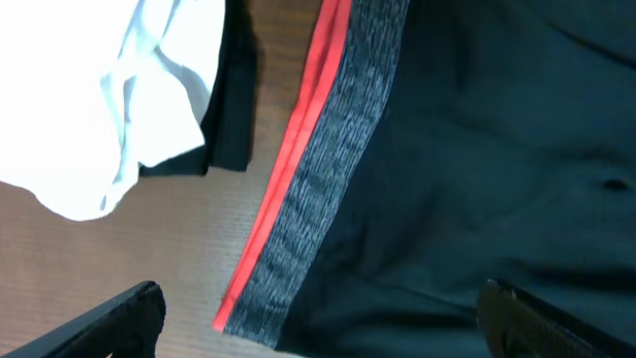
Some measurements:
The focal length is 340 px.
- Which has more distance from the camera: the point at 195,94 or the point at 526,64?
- The point at 526,64.
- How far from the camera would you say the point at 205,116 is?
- 7.6 inches.
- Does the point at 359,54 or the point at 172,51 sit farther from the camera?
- The point at 359,54.
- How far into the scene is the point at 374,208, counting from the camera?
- 9.3 inches.
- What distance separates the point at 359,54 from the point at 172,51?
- 4.5 inches.
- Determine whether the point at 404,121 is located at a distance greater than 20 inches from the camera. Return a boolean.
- False
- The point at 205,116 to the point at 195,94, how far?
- 0.7 inches.
